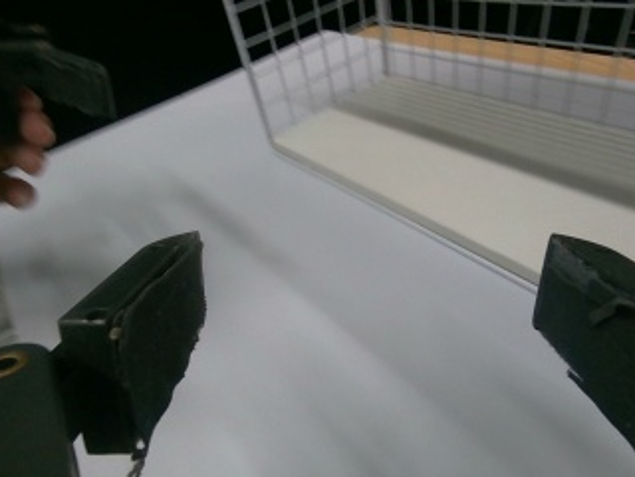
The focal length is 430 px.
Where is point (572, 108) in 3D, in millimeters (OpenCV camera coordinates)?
(210, -107, 348)

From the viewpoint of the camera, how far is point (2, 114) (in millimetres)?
230

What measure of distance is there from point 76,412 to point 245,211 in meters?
0.276

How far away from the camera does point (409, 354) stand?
0.217 metres

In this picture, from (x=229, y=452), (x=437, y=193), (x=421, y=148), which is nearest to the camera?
(x=229, y=452)

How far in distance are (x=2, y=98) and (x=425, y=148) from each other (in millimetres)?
267

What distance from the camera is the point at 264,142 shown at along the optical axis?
419 mm

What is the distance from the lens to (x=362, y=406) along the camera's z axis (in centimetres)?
20.2

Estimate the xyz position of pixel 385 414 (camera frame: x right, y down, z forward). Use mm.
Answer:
(32, 81, 197)

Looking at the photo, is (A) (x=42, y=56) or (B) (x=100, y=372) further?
(A) (x=42, y=56)

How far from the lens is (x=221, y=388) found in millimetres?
225

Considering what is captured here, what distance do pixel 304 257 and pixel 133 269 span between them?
0.692 ft

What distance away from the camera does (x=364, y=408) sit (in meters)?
0.201

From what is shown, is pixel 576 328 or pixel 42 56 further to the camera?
pixel 42 56

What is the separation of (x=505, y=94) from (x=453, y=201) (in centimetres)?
16.9

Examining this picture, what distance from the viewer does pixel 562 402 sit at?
0.605ft

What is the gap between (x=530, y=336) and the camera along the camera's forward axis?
0.211 m

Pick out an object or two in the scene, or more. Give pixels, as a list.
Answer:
- rack (324, 60)
